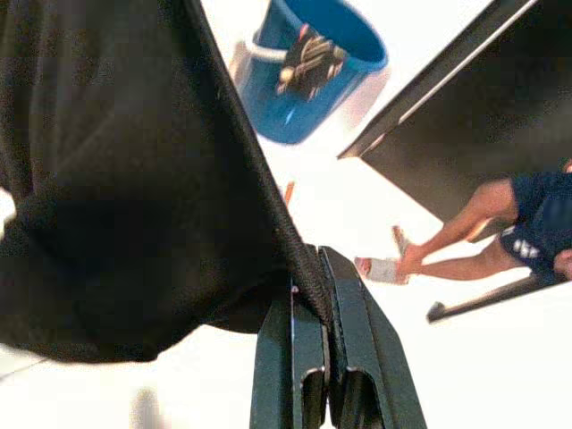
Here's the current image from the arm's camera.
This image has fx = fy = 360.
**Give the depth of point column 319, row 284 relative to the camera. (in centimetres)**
The camera is 7.9 cm from point column 319, row 284.

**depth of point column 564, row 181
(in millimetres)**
886 mm or so.

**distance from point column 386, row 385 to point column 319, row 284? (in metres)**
They're about 0.024 m apart.

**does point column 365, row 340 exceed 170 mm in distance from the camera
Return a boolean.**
False

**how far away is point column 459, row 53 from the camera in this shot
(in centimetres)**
Depth: 95.8 cm.

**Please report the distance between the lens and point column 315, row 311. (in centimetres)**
Roughly 7.5 cm.

